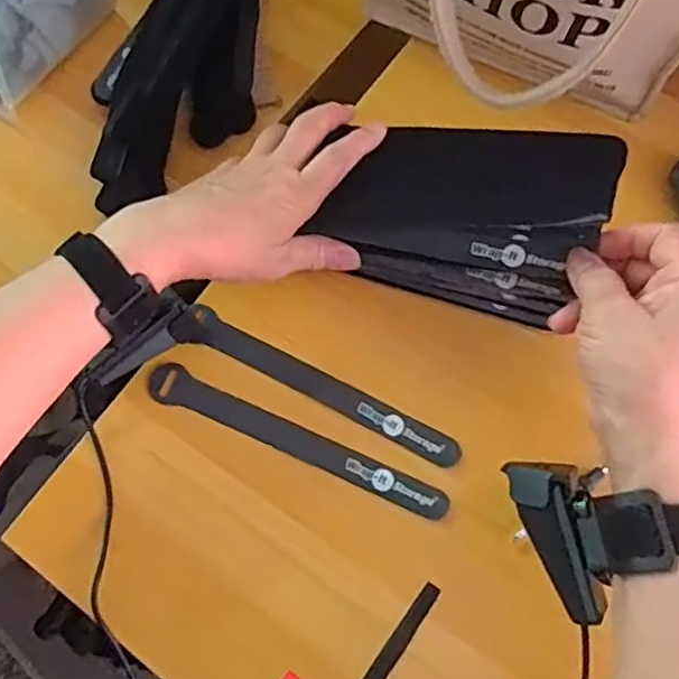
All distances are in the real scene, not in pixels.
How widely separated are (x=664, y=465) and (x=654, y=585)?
53 millimetres

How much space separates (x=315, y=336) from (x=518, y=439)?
0.142m

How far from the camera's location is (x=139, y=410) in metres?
0.427

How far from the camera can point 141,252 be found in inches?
14.29

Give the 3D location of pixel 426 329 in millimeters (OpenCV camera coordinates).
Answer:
(54, -7, 439)

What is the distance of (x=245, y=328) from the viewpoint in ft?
1.482

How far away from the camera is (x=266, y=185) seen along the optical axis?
15.68 inches

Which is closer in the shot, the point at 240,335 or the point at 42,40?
the point at 240,335

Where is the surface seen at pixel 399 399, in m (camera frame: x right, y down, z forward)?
(0.037, 0.037, 0.437)

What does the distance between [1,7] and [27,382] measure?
11.91 inches

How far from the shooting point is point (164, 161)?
0.521 m

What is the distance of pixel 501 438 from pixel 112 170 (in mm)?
340

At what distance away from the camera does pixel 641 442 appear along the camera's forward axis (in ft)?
1.065

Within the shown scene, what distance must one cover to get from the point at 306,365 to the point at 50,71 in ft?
1.127

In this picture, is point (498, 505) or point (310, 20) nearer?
point (498, 505)

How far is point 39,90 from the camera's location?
54.0 cm

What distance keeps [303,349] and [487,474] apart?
0.458 ft

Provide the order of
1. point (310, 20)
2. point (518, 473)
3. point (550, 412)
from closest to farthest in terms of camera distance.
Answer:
point (518, 473) → point (550, 412) → point (310, 20)

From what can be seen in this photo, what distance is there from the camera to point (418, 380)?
0.437 metres

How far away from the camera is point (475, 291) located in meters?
0.439

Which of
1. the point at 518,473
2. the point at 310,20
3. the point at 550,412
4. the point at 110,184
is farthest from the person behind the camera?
the point at 310,20

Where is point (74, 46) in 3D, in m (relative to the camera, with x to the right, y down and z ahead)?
(-0.229, -0.253, 0.558)

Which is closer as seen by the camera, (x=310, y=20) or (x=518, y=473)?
(x=518, y=473)
